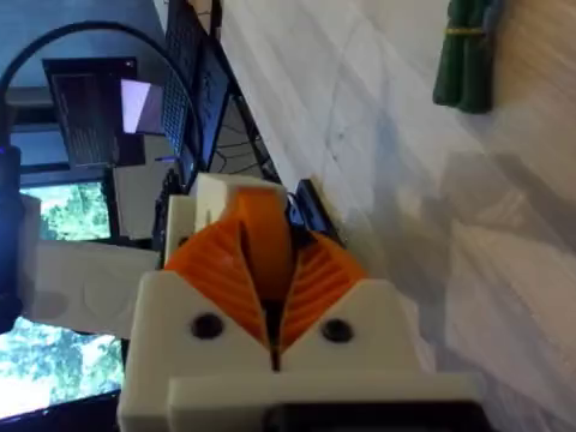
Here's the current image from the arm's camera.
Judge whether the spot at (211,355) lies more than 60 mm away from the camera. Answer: Yep.
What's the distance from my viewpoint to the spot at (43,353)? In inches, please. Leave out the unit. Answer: 130.0
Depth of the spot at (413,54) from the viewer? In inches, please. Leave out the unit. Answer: 12.7
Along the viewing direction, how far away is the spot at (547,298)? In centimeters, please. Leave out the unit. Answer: 24.7
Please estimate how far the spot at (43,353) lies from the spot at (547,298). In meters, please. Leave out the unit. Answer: 3.802
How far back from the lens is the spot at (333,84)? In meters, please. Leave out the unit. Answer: 0.439
